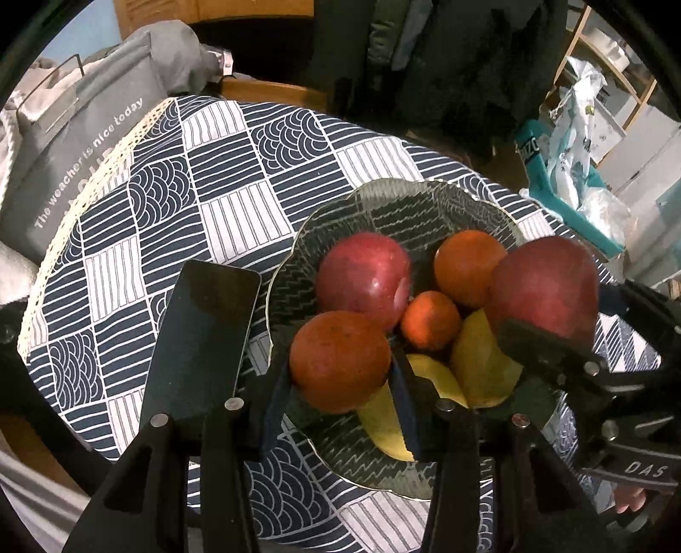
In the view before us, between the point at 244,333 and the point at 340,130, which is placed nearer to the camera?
the point at 244,333

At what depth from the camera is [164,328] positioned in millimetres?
172

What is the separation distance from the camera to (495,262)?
0.169m

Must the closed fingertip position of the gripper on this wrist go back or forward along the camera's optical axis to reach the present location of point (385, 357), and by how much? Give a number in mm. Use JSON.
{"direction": "back", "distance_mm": 25}

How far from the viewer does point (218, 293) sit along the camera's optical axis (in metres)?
0.191

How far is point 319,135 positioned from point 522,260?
0.228 meters

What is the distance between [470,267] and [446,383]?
0.084m

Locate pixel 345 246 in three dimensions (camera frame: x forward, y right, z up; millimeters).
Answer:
(164, 4, 26)

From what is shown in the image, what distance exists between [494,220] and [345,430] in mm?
216

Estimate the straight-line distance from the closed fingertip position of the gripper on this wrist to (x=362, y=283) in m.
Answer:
0.045

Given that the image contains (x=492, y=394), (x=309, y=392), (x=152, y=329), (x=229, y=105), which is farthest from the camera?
(x=229, y=105)

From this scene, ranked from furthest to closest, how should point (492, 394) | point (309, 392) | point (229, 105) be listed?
point (229, 105) > point (492, 394) > point (309, 392)

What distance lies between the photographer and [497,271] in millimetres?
110

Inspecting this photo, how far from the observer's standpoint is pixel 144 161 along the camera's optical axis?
20.9 centimetres

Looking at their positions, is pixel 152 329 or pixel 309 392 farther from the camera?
pixel 152 329

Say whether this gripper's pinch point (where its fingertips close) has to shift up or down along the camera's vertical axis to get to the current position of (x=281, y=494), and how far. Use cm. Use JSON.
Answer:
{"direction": "down", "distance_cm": 11.0}

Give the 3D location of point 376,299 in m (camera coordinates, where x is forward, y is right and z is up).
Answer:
(0.153, 0.022, -0.007)

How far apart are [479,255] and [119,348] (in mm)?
304

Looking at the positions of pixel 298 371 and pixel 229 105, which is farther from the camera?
pixel 229 105

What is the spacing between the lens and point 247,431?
0.066m

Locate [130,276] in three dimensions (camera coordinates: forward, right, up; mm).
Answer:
(184, -191, 10)

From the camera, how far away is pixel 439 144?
617 millimetres

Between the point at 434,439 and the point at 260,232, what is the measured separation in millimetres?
206

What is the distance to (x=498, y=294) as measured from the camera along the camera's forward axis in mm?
104

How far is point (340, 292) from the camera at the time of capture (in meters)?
0.156

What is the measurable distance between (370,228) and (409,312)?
9.6cm

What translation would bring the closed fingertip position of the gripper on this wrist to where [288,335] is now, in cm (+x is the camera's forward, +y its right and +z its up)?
(5.4, -3.6, 0.0)
